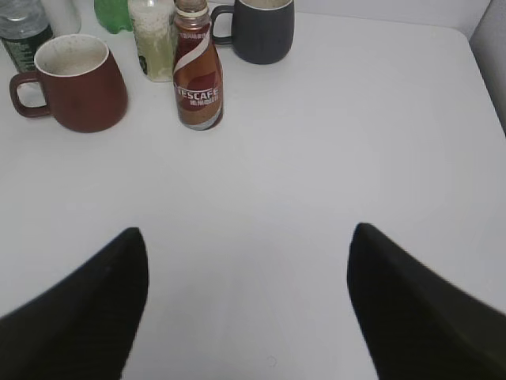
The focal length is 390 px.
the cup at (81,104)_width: 0.101 meters.
